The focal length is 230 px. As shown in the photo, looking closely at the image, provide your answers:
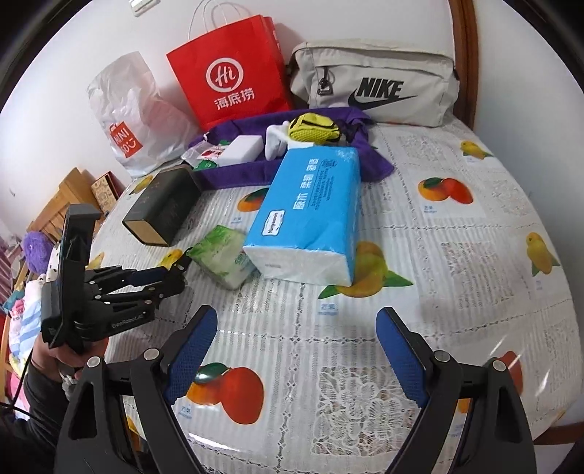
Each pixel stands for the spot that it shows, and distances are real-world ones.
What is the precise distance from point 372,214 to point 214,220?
21.0cm

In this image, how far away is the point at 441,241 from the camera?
206mm

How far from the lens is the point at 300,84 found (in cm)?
39.1

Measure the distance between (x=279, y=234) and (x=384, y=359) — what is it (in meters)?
0.134

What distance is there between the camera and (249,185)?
1.092ft

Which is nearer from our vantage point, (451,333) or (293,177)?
(451,333)

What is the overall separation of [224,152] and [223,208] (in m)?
0.112

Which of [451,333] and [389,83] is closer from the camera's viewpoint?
[451,333]

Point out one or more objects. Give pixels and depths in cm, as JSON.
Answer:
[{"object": "grey Nike pouch", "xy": [376, 84], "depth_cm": 32.1}, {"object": "red paper bag", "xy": [233, 73], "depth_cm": 35.7}, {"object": "white Miniso plastic bag", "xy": [134, 120], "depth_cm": 34.3}, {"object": "round desk", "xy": [456, 255], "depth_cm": 19.1}]

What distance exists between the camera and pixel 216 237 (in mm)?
246

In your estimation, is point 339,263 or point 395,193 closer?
point 339,263

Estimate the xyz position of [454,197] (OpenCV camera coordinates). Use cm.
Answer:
(20.5, -6.6, 23.6)

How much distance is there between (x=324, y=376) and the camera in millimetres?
158

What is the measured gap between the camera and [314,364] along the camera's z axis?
0.166 metres

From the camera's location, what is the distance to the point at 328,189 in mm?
199

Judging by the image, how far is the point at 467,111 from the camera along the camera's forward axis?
41.7cm

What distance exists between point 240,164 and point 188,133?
0.291 meters

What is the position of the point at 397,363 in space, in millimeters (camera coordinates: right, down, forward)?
(45, 51, 83)
